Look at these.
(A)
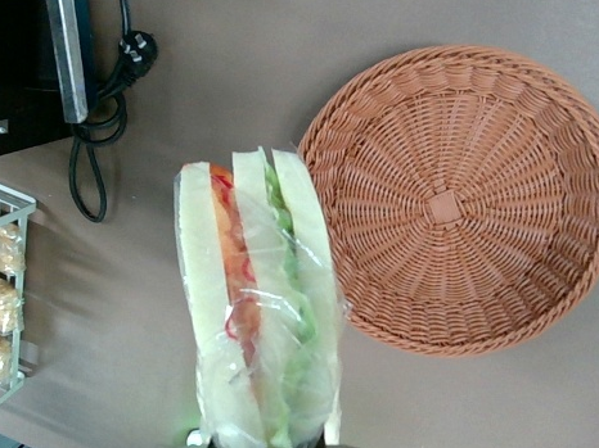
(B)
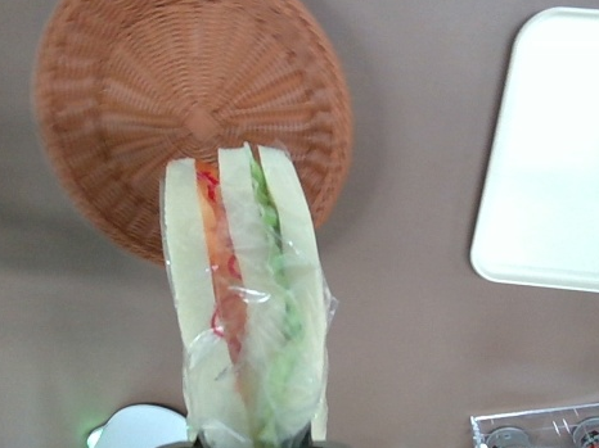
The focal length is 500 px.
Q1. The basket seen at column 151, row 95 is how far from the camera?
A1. 500 mm.

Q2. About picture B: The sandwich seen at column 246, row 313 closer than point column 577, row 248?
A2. Yes.

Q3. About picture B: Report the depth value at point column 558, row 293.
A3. 529 mm.

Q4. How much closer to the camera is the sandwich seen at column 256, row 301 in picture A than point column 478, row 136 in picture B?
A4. 349 mm.

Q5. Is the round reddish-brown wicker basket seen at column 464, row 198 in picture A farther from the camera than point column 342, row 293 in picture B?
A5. No.

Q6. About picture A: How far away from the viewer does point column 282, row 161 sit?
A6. 163 mm.

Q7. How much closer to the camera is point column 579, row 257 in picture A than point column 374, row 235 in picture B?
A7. 97 mm.

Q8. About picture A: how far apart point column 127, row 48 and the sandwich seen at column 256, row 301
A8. 447 mm.

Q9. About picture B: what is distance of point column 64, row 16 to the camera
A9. 446 mm.

